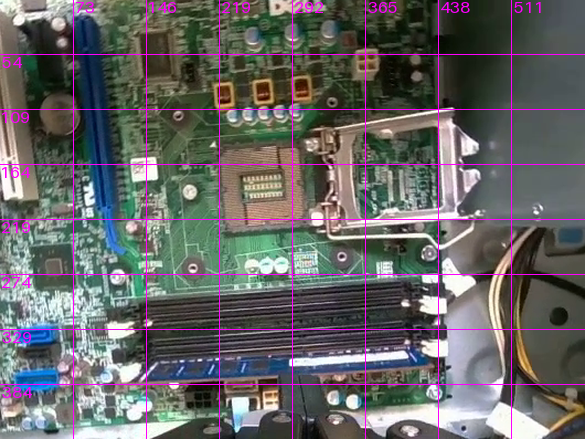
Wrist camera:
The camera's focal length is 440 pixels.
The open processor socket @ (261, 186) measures 4.0 centimeters across.
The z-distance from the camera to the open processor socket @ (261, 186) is 21.6 centimeters.
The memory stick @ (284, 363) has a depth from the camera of 20.7 centimeters.
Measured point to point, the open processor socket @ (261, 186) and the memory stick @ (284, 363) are 8.7 centimeters apart.
